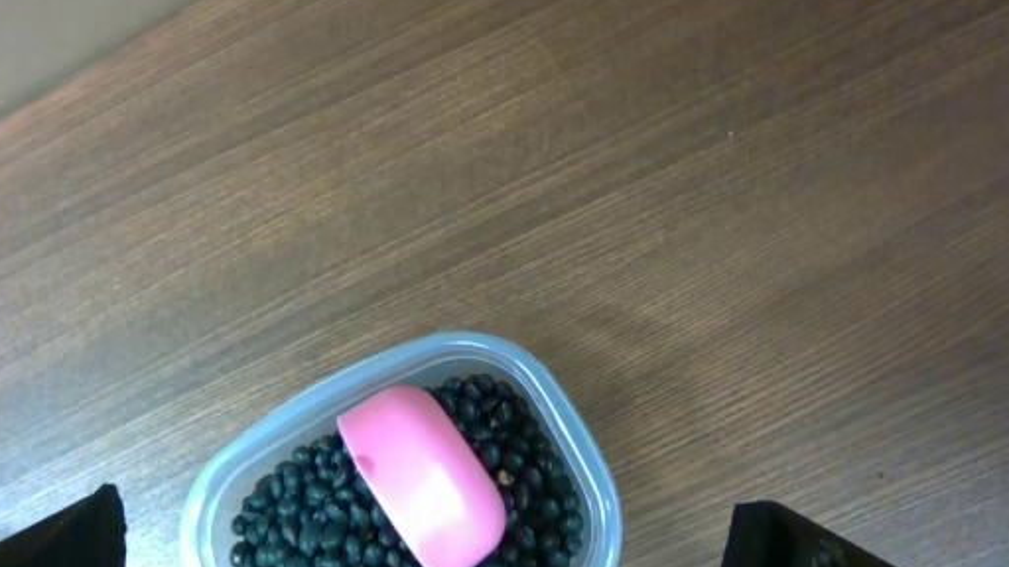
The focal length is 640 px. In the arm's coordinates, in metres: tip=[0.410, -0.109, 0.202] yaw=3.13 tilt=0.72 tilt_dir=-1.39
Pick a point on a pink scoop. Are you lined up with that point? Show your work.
Pink scoop: at (416, 463)
Where the gripper would land, going straight down: (500, 501)
Offset right in the image ≈ -0.025 m
Offset up in the image ≈ 0.012 m
Image right, in the arm's axes = (cos(yaw), sin(yaw)) = (cos(3.13), sin(3.13)) = (-1.000, 0.012)
Image up, in the arm's axes = (-sin(yaw), cos(yaw)) = (-0.012, -1.000)
Move = offset right × image right + offset up × image up = -0.025 × (-1.000, 0.012) + 0.012 × (-0.012, -1.000) = (0.025, -0.012) m
Target = tip + move = (0.410, -0.109) + (0.025, -0.012) = (0.435, -0.121) m
Length of the move = √(0.025² + (-0.012)²) = 0.028 m
Lined up (within 0.02 m)? 0.028 ≥ 0.02, so no
